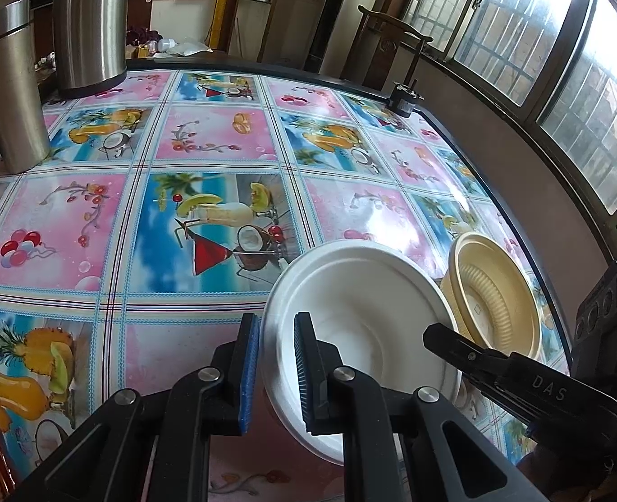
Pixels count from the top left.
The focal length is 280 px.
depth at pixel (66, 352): 0.113 m
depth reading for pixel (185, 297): 0.166 m
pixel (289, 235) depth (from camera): 0.224 m
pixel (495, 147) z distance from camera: 1.006 m
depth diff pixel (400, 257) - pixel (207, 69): -0.233 m
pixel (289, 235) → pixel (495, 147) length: 1.270 m
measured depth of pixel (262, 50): 1.696 m
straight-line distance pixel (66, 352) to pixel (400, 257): 0.221 m
